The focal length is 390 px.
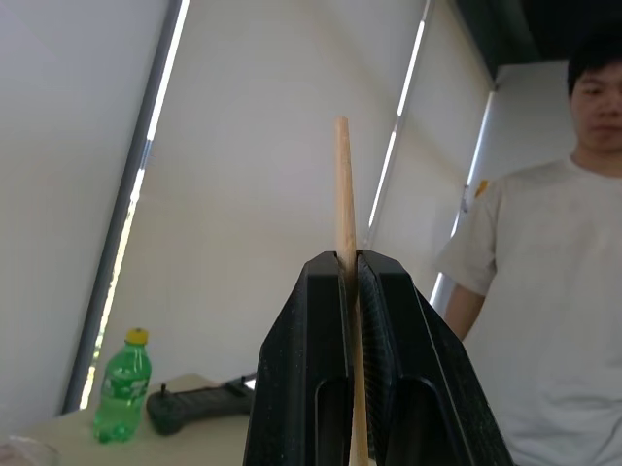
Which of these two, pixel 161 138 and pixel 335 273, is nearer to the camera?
pixel 335 273

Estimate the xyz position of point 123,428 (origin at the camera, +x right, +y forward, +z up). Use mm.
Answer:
(-272, 551, -286)

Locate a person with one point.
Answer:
[553,291]

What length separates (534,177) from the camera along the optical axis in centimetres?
88.7

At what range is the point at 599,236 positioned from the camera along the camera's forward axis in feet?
2.650

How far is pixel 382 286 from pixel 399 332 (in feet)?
0.037

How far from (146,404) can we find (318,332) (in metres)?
0.695

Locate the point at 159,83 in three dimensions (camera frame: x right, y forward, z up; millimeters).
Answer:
(-350, 884, 344)

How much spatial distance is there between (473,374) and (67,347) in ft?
3.216

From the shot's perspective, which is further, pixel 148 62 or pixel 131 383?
pixel 148 62

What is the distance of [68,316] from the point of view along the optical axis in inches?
32.21

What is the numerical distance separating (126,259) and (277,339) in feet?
3.207

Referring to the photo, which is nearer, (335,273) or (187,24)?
(335,273)

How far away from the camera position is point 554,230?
841 millimetres

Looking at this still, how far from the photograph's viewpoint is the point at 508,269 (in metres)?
0.855

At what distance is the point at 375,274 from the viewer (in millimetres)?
77

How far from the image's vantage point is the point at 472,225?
0.912 meters

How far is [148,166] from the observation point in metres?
0.924
